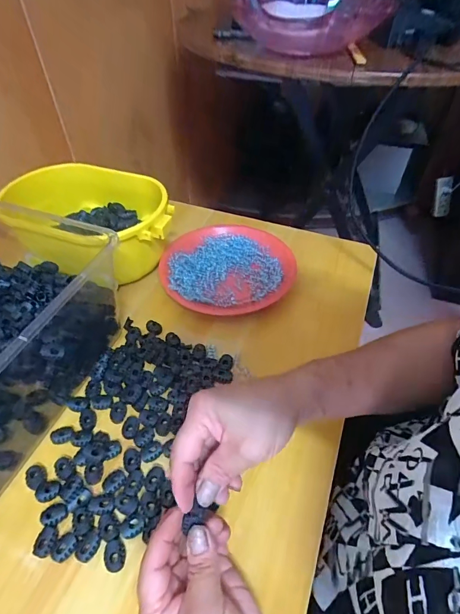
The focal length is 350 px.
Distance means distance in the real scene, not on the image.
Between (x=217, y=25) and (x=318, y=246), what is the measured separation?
18.88 inches

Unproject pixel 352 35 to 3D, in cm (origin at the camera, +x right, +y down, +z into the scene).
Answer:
(18.8, -41.4, 54.1)

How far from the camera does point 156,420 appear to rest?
37.7 centimetres

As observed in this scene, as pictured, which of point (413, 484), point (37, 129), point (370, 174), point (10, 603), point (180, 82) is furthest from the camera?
point (370, 174)

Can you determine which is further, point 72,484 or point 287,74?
point 287,74

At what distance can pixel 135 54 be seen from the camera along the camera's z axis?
3.254 ft

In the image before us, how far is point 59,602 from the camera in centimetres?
27.8

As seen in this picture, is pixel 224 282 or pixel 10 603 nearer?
pixel 10 603

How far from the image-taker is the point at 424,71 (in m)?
0.490

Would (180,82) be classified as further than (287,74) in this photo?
Yes

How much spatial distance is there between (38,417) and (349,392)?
32.0cm

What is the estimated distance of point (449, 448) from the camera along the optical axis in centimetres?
22.0

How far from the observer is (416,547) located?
0.204 metres

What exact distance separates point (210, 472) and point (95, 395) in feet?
0.649

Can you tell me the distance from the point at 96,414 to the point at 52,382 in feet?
0.212

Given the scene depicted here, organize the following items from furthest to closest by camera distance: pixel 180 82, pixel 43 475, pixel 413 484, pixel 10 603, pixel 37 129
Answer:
pixel 180 82 > pixel 37 129 > pixel 43 475 > pixel 10 603 > pixel 413 484

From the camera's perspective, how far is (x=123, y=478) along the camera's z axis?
0.337 meters

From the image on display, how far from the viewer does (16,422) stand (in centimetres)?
37.3

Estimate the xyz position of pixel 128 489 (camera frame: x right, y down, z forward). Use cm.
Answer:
(-9.5, 17.0, 33.1)

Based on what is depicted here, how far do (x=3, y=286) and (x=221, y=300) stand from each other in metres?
0.285

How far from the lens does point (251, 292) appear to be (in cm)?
50.7

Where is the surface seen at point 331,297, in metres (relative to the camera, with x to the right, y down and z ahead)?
(0.149, -0.013, 0.516)

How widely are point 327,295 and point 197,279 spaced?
192 mm
